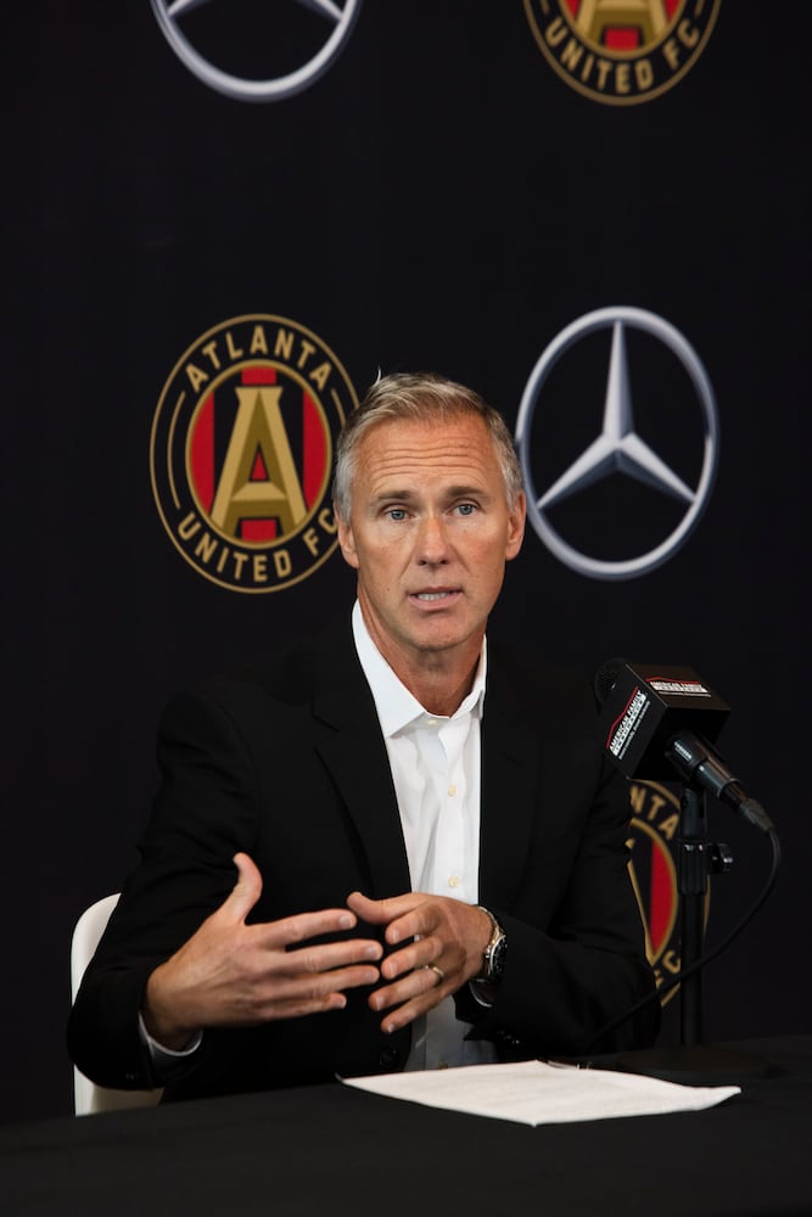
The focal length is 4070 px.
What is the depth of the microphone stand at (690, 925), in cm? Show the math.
Opposite edges: (725, 767), (694, 1047)
True span parallel to the image plane ≈ 22.4 cm
Apparent span = sqrt((725 - 694)^2 + (1047 - 767)^2) = 282 px
Depth = focal length * true span / apparent span = 4070 * 22.4 / 282 = 323.3 cm
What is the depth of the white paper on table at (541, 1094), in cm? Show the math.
Opposite edges: (344, 1082), (739, 1092)
True span parallel to the image plane ≈ 30.5 cm
Apparent span = sqrt((739 - 344)^2 + (1092 - 1082)^2) = 395 px
Depth = focal length * true span / apparent span = 4070 * 30.5 / 395 = 314.3 cm
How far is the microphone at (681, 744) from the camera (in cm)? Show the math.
Opposite edges: (604, 668), (772, 833)
True span parallel to the image plane ≈ 18.7 cm
Apparent span = sqrt((772 - 604)^2 + (833 - 668)^2) = 235 px
Depth = focal length * true span / apparent span = 4070 * 18.7 / 235 = 323.9 cm
